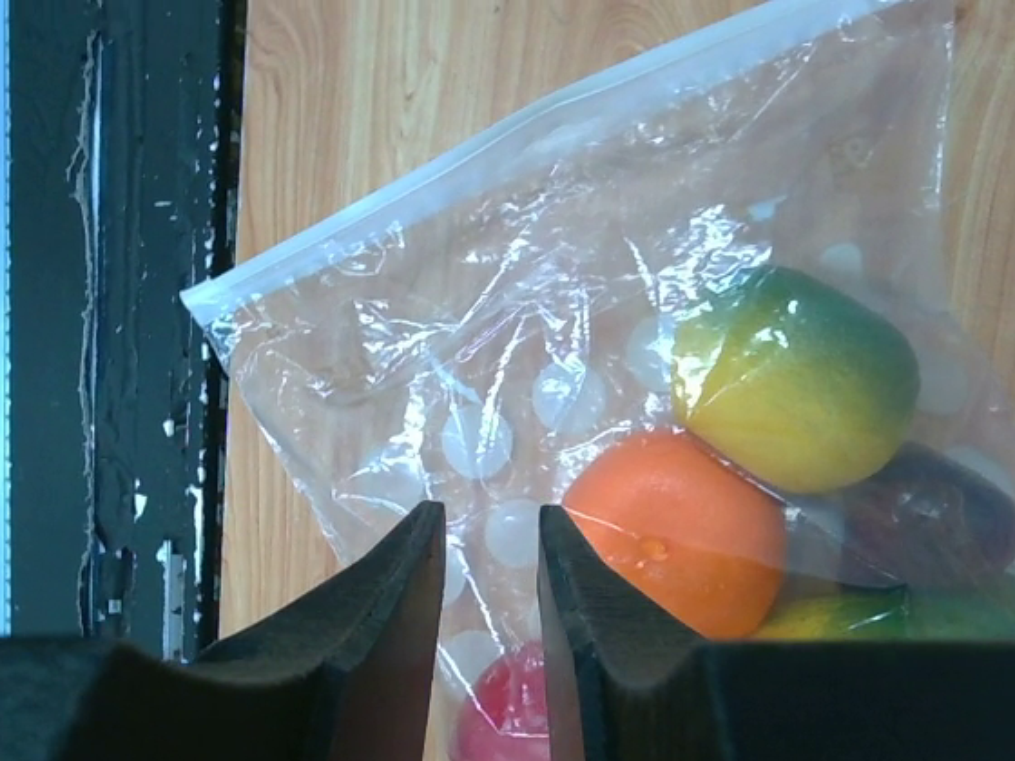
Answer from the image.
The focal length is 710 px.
Can you estimate how wide the green fruit at pixel 798,381 actually is?

69 millimeters.

How far away does the green fruit at pixel 798,381 sit from the point where this was shot?

190 millimeters.

